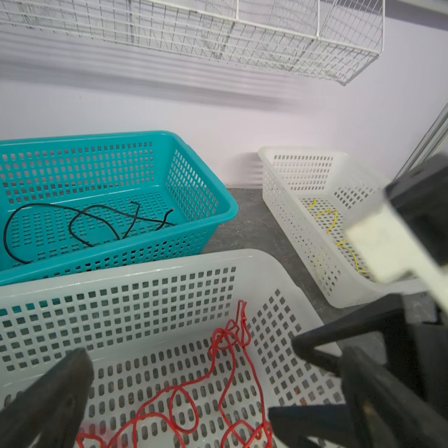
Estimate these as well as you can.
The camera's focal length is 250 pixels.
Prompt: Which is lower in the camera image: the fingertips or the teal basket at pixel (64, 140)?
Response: The fingertips

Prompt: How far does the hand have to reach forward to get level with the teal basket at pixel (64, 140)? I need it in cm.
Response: Roughly 37.1 centimeters

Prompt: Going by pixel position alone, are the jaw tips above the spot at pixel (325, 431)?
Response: Yes

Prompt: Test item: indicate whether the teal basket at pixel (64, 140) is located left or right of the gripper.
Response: Left

